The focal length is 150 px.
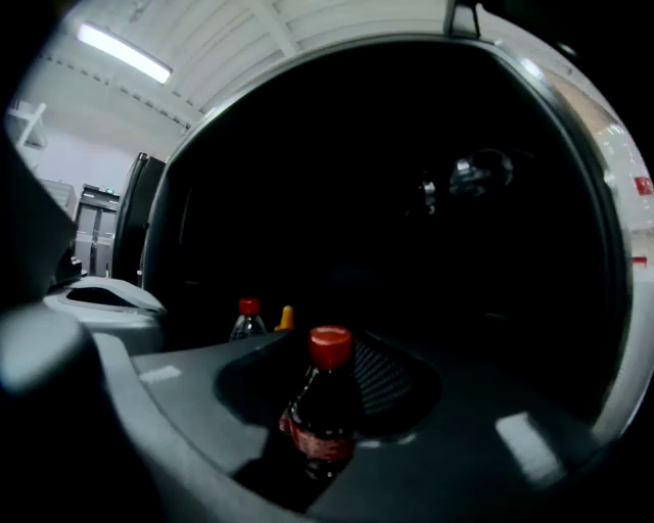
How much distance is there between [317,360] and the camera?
0.266 ft

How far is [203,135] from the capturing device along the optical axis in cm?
10.1

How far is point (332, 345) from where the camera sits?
81 millimetres

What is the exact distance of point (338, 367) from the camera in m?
0.079

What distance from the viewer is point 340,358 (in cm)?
8.0

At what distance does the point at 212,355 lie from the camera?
0.044 m

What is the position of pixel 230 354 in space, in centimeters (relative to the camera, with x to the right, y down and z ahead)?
(-3.8, 3.8, 4.7)

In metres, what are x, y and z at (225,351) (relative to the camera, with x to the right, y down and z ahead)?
(-0.041, 0.039, 0.049)

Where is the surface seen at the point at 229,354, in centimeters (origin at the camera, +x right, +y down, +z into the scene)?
(-3.8, 3.8, 4.7)

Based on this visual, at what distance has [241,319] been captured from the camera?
7.58 inches

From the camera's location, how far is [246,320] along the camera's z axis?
7.53 inches

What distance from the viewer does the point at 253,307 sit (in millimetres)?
197
